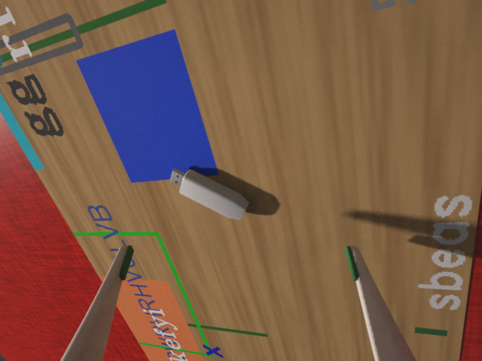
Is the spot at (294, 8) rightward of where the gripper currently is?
Yes
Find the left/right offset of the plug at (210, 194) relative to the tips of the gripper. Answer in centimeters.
1.4 cm left
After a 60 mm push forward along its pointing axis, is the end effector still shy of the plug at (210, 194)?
No
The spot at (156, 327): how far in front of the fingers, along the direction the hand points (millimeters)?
14 mm
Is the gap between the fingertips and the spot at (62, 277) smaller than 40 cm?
Yes
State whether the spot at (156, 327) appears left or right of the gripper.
Left
